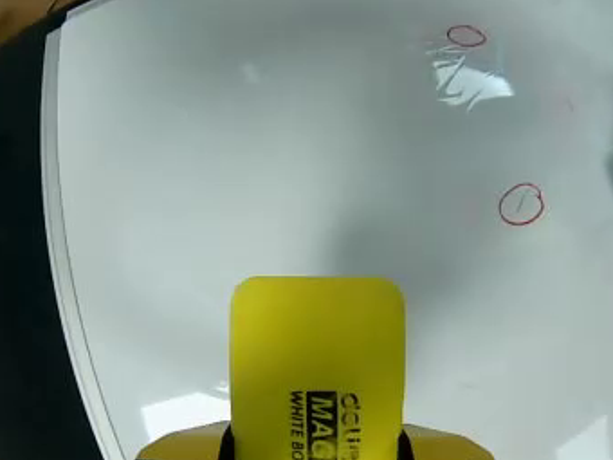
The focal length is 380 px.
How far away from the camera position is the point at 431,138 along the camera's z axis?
26.1cm

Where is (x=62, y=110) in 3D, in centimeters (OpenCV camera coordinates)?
(-20.5, -10.5, 26.2)

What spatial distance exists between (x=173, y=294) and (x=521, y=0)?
0.431 m

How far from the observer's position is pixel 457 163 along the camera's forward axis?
257mm

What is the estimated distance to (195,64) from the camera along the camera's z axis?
270 millimetres

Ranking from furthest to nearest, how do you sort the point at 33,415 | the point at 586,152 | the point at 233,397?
the point at 586,152, the point at 33,415, the point at 233,397

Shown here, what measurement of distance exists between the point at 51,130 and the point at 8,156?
2.12 inches

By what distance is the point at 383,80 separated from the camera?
270mm

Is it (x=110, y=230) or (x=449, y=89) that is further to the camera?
(x=449, y=89)

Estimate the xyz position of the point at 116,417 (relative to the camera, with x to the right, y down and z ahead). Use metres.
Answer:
(-0.132, 0.125, 0.214)

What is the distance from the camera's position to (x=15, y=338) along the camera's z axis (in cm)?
22.4

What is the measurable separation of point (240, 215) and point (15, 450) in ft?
0.902

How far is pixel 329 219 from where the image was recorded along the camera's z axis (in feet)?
0.806

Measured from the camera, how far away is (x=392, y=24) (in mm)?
283

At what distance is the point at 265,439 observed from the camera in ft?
0.280

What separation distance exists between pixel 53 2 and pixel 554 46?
1935 millimetres

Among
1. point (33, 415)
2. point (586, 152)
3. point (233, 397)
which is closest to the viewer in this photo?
point (233, 397)

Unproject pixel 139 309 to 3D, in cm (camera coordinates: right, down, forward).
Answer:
(-11.1, 5.0, 23.0)

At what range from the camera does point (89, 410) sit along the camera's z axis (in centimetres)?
21.4

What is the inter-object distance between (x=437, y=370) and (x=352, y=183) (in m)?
0.137

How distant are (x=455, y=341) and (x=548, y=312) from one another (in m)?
0.083

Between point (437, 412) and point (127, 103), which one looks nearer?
point (437, 412)

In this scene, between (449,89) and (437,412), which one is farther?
(449,89)
